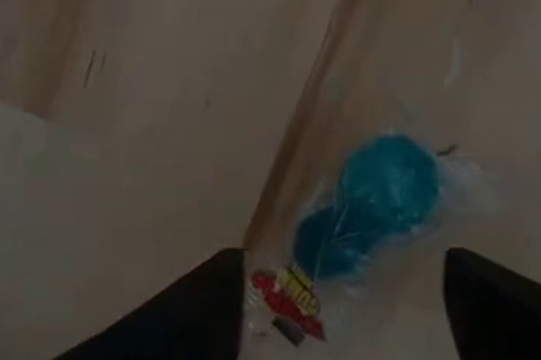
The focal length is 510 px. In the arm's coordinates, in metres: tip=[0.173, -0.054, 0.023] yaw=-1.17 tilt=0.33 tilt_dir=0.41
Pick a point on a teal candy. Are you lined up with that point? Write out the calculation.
Teal candy: at (386, 188)
Going straight down, the gripper lands at: (339, 251)
Gap right in the image ≈ 0.012 m
Gap up in the image ≈ 0.018 m
Image right, in the arm's axes = (cos(yaw), sin(yaw)) = (cos(-1.17), sin(-1.17)) = (0.390, -0.921)
Image up, in the arm's axes = (-sin(yaw), cos(yaw)) = (0.921, 0.390)
Move = gap right · image right + gap up · image up = 0.012 · (0.390, -0.921) + 0.018 · (0.921, 0.390) = (0.021, -0.004) m
Target = tip + move = (0.173, -0.054) + (0.021, -0.004) = (0.194, -0.058) m
Distance to move = √(0.021² + (-0.004)²) = 0.021 m
Lined up (within 0.02 m)? 0.021 ≥ 0.02, so no
